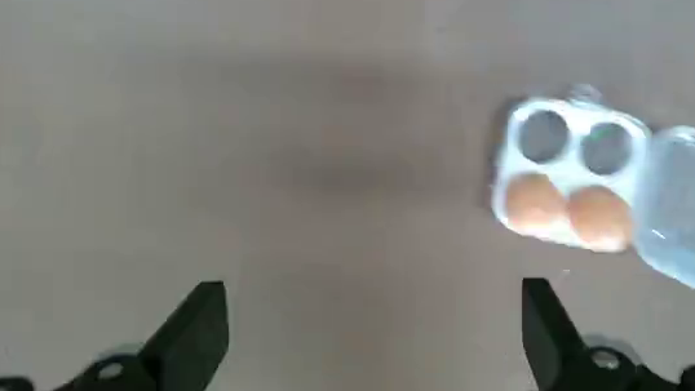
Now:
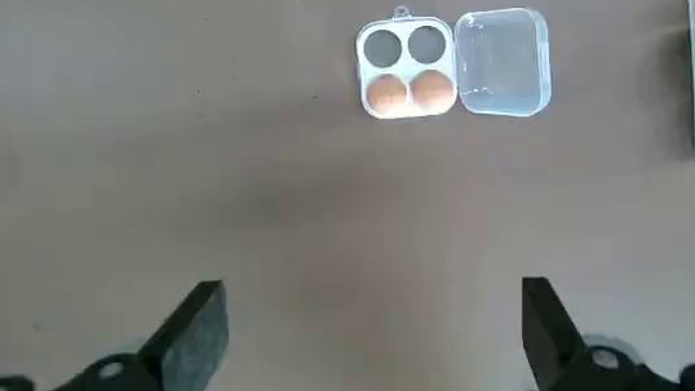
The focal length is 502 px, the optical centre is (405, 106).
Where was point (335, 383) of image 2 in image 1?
out of view
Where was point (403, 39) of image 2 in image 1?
[576, 132]
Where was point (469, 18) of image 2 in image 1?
[687, 138]
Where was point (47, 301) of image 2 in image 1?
[27, 312]
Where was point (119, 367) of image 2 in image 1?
on the gripper
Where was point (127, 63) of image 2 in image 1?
[203, 55]
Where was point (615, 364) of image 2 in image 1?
on the gripper
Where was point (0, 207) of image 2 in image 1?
[7, 183]
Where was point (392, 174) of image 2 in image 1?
[497, 297]
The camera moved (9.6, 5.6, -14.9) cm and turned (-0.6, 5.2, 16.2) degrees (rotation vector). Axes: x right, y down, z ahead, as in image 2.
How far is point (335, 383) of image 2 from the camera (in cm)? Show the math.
Match in image 1: out of view, so can't triangulate
Estimated depth ≈ 61.1 cm
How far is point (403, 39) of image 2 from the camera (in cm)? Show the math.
Match in image 1: (576, 132)
Lens distortion: small
Without the rotation = (576, 132) rotated by (0.6, -5.2, -16.2) degrees = (527, 85)
Parallax in x = 527 − 403 = 124 px
Pixels from centre = 527 − 405 = 122 px
Depth = (focal length × move right − pixels from centre × move ahead) ÷ parallax = (502 × 9.6 − 122 × (-14.9)) ÷ 124 = (4819.2 − (-1817.8)) ÷ 124 = 6637 ÷ 124 = 53.5 cm
